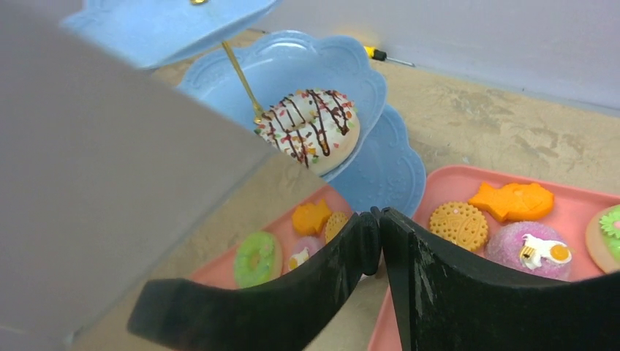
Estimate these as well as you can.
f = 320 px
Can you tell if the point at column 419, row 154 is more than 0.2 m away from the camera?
Yes
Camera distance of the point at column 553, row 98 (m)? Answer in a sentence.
From where the picture was taken, the point at column 553, row 98 is about 0.354 m away.
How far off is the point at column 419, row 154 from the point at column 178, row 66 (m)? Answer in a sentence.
The point at column 419, row 154 lies at a distance from the point at column 178, row 66 of about 0.424 m.
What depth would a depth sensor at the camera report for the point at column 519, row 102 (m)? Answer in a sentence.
The distance between the lens and the point at column 519, row 102 is 0.340 m.
